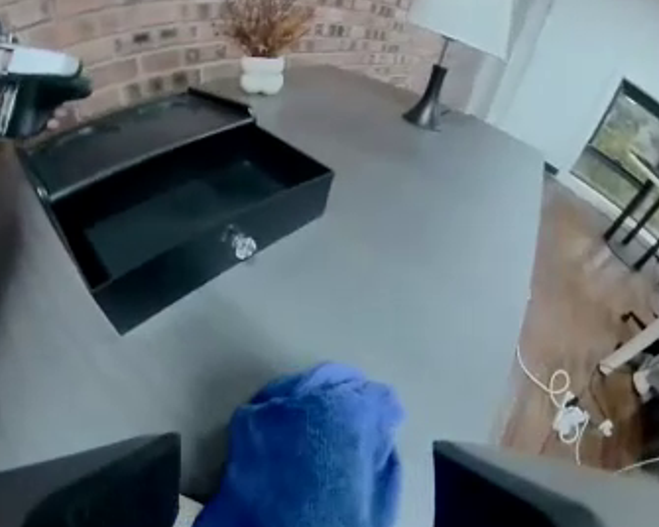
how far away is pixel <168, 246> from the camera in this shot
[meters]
0.259m
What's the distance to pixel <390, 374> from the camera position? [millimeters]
215mm
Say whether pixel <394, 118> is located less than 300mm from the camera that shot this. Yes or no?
no
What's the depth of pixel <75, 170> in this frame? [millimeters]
222mm
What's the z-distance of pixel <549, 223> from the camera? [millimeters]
2212mm
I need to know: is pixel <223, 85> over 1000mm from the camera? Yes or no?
no
